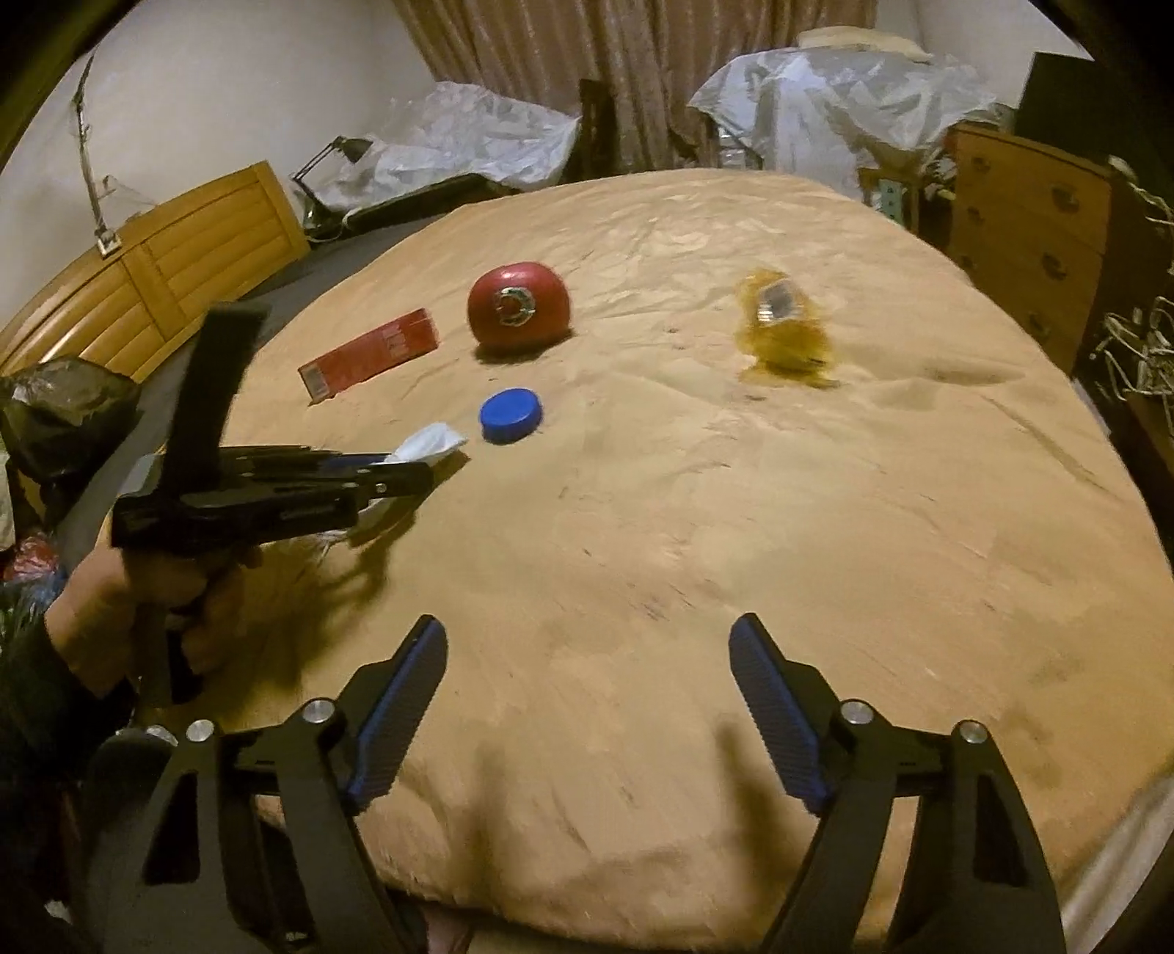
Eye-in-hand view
[request] I want to know how far the red carton near (409, 336) is from the round blue cap near (511, 415). (in m)
[reply] Roughly 0.154 m in a straight line.
[request] Depth-wise, the red carton or the round blue cap: which comes first?
[reply] I'd say the round blue cap.
[request] Can I get the width of the round blue cap, in m?
[reply] Looks like 0.034 m.
